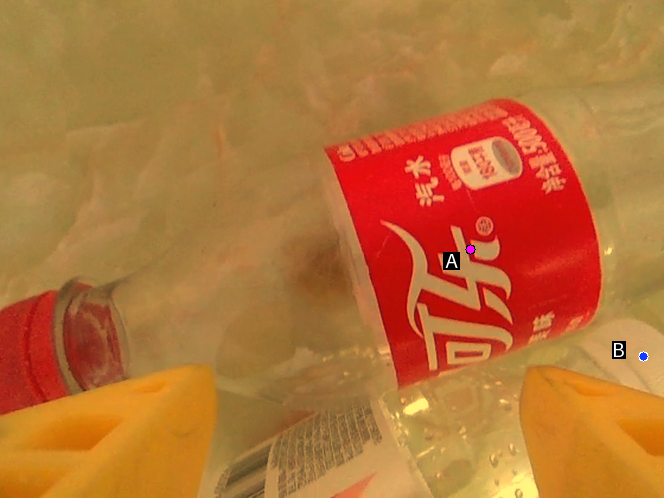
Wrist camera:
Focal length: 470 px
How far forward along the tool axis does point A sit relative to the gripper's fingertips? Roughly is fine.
~5 millimetres

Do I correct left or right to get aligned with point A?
Right

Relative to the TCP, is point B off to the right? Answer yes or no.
Yes

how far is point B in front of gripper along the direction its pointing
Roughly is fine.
~14 millimetres

